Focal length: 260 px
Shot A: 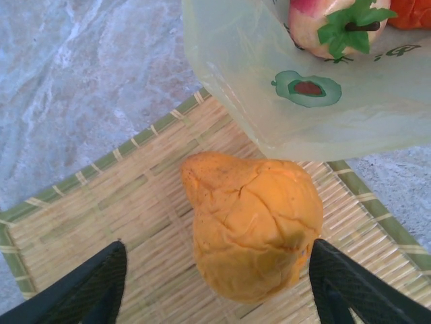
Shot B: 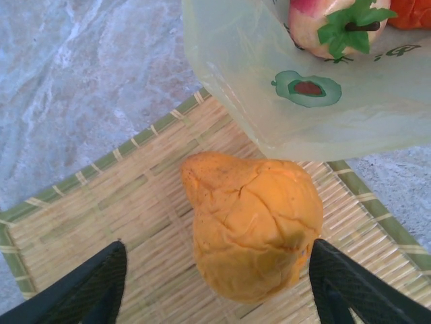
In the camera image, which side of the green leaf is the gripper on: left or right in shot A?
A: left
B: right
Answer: A
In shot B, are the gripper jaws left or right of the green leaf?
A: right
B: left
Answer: B
